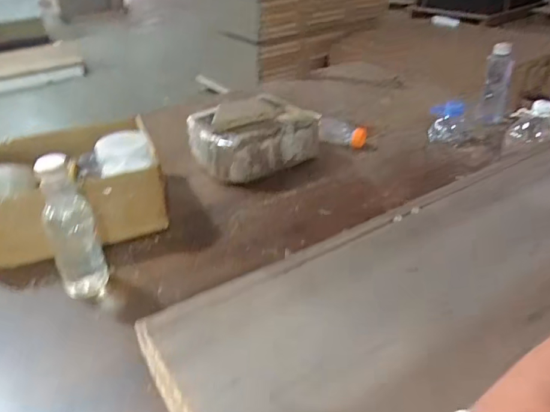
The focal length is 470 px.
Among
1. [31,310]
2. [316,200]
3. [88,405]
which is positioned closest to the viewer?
[88,405]

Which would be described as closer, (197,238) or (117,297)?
(117,297)

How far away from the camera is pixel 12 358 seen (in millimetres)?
580

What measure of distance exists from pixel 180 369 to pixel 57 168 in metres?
0.32

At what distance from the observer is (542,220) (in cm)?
58.8

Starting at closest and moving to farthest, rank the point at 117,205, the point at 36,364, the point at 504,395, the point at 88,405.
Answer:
the point at 504,395, the point at 88,405, the point at 36,364, the point at 117,205

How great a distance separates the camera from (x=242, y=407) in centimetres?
38.6

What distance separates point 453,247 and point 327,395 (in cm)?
24.6

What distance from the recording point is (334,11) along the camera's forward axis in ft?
8.61

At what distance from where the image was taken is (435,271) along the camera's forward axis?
51.8cm

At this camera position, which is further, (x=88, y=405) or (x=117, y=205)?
(x=117, y=205)

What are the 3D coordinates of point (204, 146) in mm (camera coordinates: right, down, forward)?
(-141, -118, 914)

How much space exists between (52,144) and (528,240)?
78.2 centimetres

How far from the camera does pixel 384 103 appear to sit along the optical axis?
4.003ft

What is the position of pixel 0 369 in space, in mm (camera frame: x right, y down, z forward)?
(-342, 204, 566)

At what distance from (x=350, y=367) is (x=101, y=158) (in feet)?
1.72

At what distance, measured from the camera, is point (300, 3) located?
2.38 m

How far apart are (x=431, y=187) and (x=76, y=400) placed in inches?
27.29

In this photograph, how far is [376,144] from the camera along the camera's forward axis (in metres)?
1.03

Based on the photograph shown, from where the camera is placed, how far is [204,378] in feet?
1.34

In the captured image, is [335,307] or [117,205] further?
[117,205]

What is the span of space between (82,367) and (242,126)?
0.51 metres

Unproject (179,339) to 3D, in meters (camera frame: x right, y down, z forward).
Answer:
(-0.091, 0.127, 0.442)
